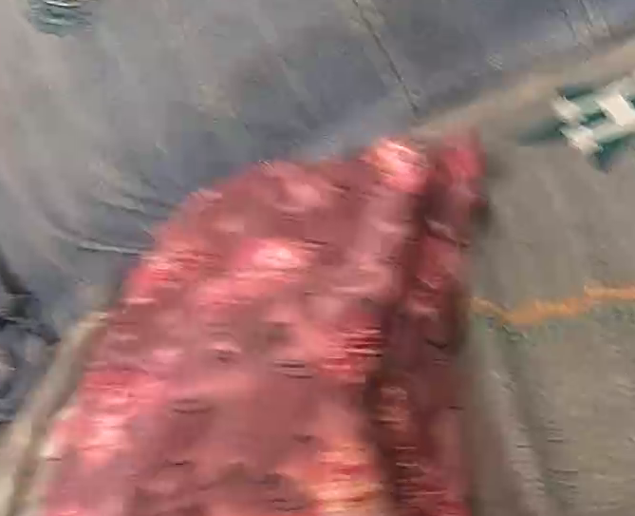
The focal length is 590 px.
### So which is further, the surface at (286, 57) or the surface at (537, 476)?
The surface at (286, 57)

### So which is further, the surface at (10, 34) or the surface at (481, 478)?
The surface at (10, 34)

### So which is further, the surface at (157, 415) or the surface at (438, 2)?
The surface at (438, 2)

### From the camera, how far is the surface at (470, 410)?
About 17.2 centimeters

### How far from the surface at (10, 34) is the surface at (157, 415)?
About 52.7 centimeters

